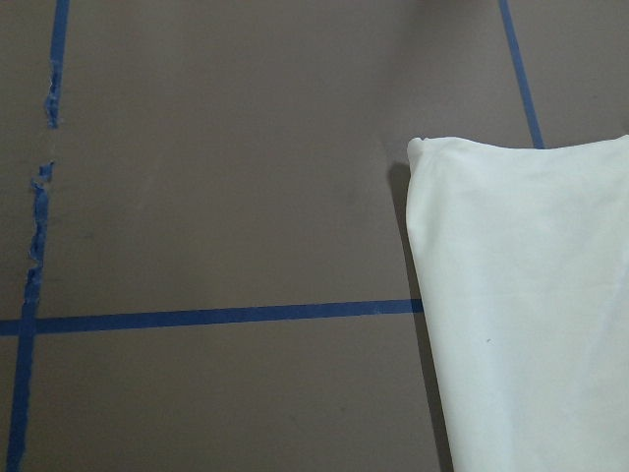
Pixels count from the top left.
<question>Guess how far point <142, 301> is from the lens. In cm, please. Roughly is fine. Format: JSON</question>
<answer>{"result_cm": 31}</answer>
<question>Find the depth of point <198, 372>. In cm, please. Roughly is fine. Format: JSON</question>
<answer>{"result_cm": 30}</answer>
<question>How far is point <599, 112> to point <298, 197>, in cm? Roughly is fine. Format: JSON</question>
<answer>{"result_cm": 30}</answer>
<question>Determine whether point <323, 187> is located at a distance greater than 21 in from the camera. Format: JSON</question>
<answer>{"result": false}</answer>
